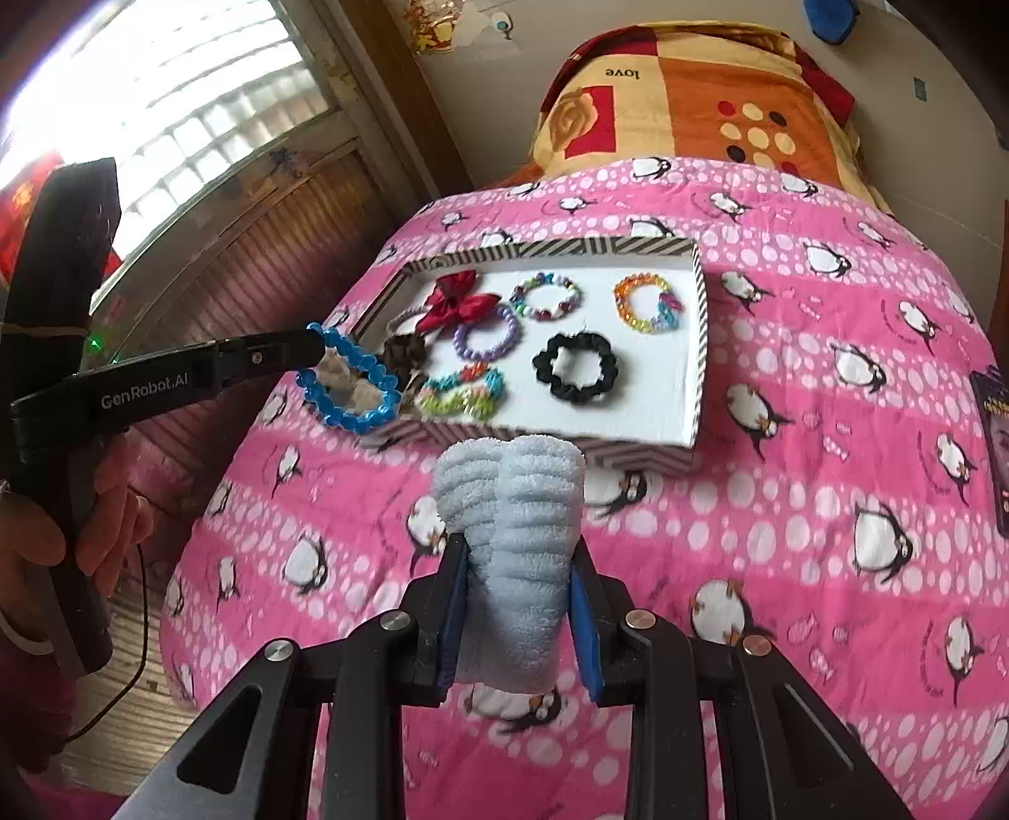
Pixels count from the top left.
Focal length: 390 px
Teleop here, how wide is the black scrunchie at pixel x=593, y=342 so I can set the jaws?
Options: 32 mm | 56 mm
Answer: 56 mm
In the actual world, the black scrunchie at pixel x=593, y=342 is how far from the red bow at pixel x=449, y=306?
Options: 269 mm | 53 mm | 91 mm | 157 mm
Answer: 157 mm
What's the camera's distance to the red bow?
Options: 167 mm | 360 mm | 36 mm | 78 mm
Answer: 360 mm
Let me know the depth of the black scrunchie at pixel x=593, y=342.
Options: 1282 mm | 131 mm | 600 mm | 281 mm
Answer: 281 mm
